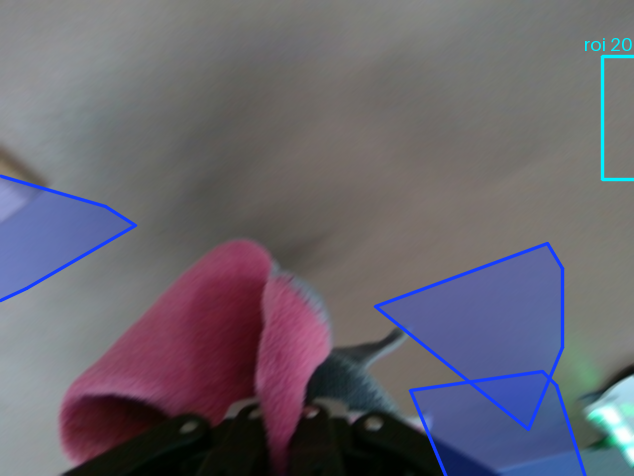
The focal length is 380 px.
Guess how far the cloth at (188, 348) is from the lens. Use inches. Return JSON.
{"result_in": 6.8}
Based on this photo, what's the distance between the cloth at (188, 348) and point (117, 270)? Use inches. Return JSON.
{"result_in": 10.4}
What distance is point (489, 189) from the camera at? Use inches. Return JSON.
{"result_in": 13.2}
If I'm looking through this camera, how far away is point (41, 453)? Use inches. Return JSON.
{"result_in": 25.9}
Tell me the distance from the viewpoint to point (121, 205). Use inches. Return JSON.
{"result_in": 13.5}
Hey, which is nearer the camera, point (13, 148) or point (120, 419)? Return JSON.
{"result": "point (120, 419)"}
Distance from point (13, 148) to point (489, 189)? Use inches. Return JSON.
{"result_in": 15.7}
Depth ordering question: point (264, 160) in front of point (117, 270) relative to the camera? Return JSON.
{"result": true}
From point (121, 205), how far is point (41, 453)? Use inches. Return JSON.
{"result_in": 23.3}
